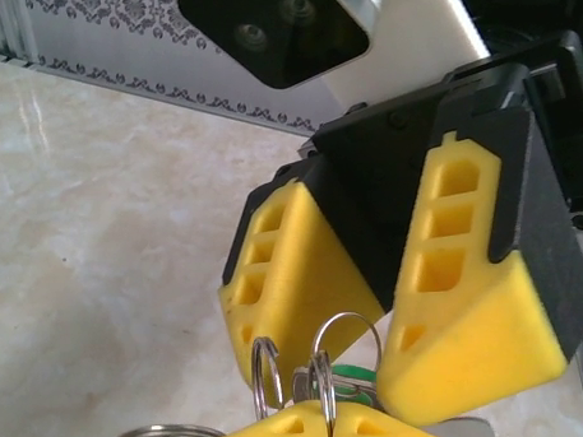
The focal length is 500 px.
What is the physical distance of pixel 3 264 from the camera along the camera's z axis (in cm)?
42.0

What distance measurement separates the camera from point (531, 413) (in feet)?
1.190

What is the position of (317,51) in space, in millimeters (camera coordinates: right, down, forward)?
(7, -45, 139)

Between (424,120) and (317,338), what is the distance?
0.069 m

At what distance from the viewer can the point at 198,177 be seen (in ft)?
1.755

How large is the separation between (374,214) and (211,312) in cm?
26.0

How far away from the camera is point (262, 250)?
151mm

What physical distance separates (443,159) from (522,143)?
0.018 m

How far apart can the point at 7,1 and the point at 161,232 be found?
1.474 feet

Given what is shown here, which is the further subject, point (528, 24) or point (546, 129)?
point (528, 24)

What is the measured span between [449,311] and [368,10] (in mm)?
81

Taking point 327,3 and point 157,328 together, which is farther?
point 157,328

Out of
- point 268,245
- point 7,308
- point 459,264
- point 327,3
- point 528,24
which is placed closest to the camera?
point 459,264

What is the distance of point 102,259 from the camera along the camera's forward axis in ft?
1.431

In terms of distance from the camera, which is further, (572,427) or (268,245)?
(572,427)

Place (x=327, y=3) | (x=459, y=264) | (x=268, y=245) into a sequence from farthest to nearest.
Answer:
(x=268, y=245) → (x=327, y=3) → (x=459, y=264)

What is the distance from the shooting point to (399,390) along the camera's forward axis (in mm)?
95

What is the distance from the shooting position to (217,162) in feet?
1.833

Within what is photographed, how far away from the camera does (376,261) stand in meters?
0.174

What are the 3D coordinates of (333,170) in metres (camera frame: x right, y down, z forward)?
(0.014, -0.016, 0.164)

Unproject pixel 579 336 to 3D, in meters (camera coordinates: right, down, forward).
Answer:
(0.065, 0.027, 0.108)

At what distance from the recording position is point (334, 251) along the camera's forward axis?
15.7 centimetres

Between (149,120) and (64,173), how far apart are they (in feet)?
0.427
